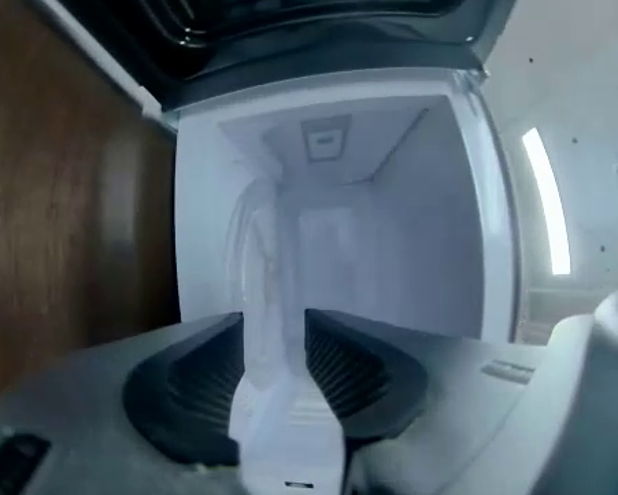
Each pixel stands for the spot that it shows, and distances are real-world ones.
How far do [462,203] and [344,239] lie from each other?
0.245 metres

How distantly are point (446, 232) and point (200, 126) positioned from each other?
20.7 cm

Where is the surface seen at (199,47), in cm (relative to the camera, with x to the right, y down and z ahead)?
(-5.6, -10.9, 7.1)

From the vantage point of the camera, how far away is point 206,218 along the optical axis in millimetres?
132

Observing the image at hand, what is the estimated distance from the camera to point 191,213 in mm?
131

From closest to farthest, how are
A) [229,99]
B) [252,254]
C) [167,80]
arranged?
[167,80], [229,99], [252,254]

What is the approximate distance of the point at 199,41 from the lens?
2.70 inches

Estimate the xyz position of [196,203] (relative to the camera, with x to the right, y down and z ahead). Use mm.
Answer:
(-80, -30, 131)

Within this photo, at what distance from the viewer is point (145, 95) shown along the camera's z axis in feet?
0.344

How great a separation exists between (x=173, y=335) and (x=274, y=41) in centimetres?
15.1

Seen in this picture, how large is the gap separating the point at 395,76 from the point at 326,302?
0.342 meters

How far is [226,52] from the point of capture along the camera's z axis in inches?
3.10

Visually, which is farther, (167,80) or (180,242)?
(180,242)

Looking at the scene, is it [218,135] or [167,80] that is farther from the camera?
[218,135]

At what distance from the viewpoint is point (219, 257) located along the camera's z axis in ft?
0.462

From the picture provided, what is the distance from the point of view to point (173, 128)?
128mm

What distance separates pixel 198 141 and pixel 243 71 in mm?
62

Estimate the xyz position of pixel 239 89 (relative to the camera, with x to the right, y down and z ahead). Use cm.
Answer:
(-4.3, -10.5, 10.8)

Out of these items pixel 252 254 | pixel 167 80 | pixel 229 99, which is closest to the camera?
pixel 167 80

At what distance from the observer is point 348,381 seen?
0.250 feet

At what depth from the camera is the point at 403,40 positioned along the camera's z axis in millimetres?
83

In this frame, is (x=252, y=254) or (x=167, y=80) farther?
(x=252, y=254)

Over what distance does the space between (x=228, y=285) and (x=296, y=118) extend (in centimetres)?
13.7
